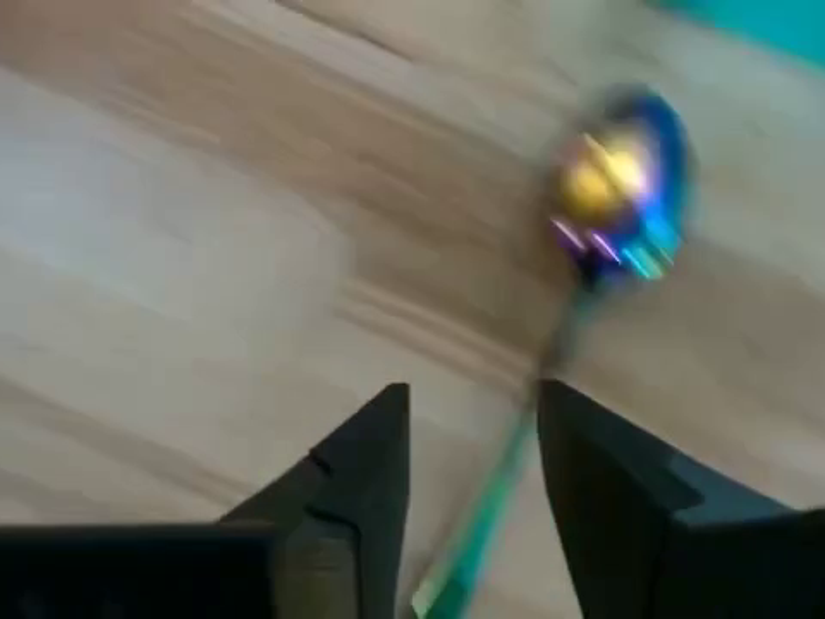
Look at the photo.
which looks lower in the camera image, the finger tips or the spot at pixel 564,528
The spot at pixel 564,528.
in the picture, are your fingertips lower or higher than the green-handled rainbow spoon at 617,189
Lower.
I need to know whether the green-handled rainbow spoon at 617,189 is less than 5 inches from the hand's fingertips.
Yes.
